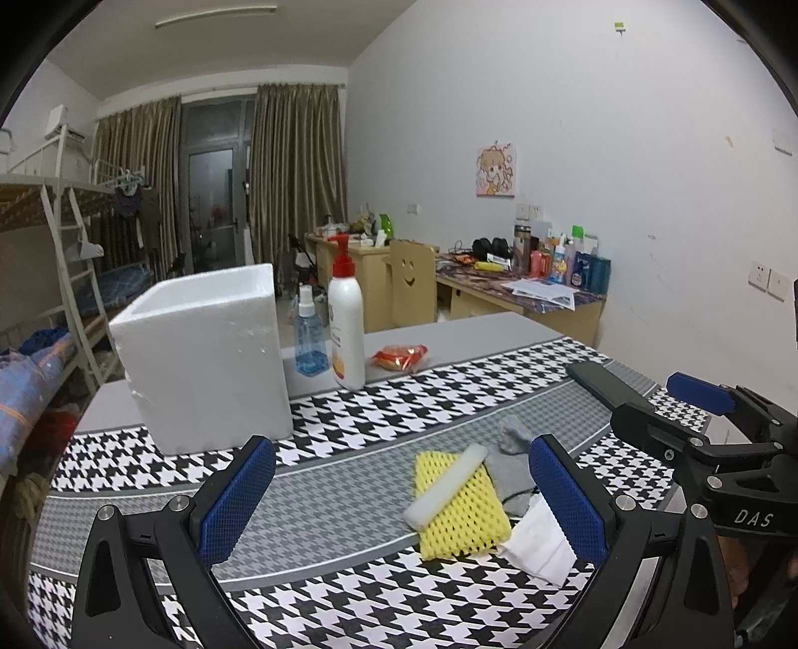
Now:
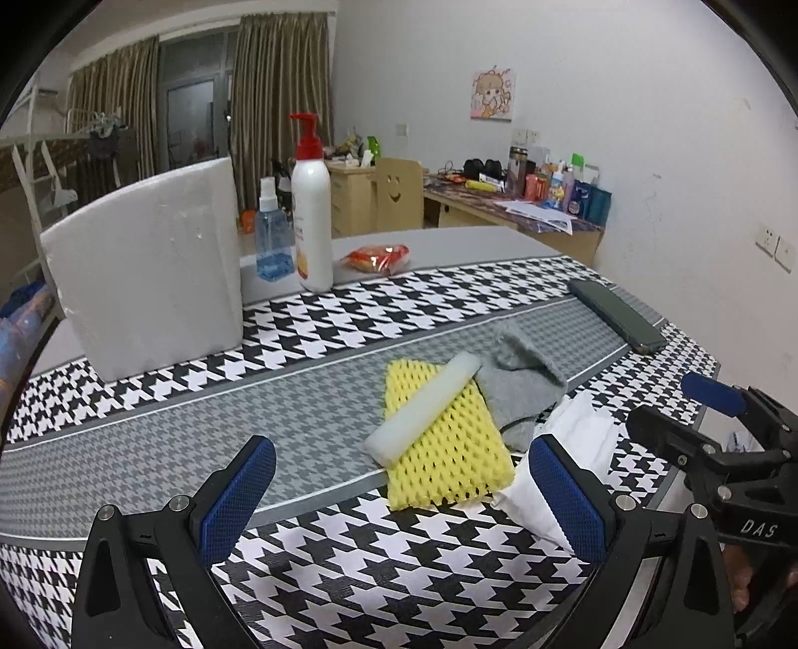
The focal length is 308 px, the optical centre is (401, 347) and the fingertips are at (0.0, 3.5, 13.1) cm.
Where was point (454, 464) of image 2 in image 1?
[468, 526]
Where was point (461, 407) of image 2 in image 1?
[473, 486]
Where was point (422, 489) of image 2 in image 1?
[445, 545]
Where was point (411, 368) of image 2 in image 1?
[434, 457]
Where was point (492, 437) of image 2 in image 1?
[495, 507]
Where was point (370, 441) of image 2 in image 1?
[405, 513]
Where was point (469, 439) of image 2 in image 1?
[479, 509]
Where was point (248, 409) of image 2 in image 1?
[306, 488]
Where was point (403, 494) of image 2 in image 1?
[431, 548]
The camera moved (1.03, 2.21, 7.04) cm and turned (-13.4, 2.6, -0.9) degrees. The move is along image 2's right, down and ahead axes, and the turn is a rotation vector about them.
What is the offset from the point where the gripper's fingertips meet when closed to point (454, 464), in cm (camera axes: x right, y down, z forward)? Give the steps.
In image 1: (468, 526)
Lens distortion: too large to triangulate
Depth: about 15.9 cm
Right of the camera: about 3.0 cm
Down from the camera: about 6.4 cm
Offset = (right, down, depth) - fingertips = (3.0, 6.4, 15.9) - (0.0, 3.5, 13.1) = (3.0, 2.9, 2.8) cm
Between the fingers? no
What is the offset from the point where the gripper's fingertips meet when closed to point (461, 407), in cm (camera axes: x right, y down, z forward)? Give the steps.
In image 1: (473, 486)
Lens distortion: small
Corrected for the turn = (473, 486) rotated by (13.4, -2.6, 0.9) degrees = (452, 406)
Disparity in x = 452 - 461 = -9 px, too small to triangulate
Depth: about 19.8 cm
Right of the camera = (x - centre x) * depth / focal length = (461 - 401) * 19.8 / 308 = 3.9 cm
Down from the camera = (y - centre y) * depth / focal length = (407 - 347) * 19.8 / 308 = 3.9 cm
Offset = (right, down, depth) - fingertips = (3.9, 3.9, 19.8) - (0.0, 3.5, 13.1) = (3.9, 0.4, 6.7) cm
Between the fingers? no
